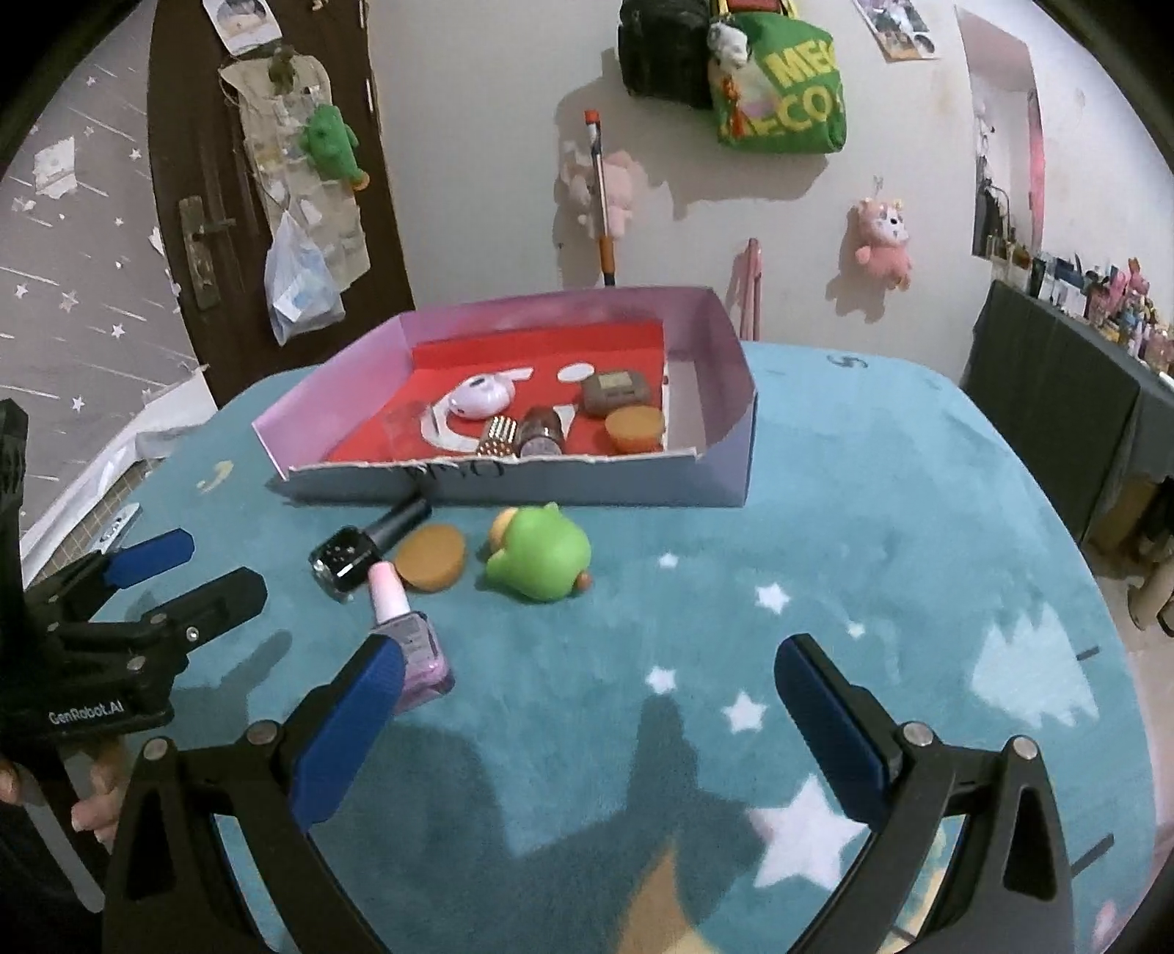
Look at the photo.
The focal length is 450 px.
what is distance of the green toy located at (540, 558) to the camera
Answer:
~18.6 centimeters
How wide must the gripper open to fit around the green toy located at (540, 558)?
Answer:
~4.2 centimeters
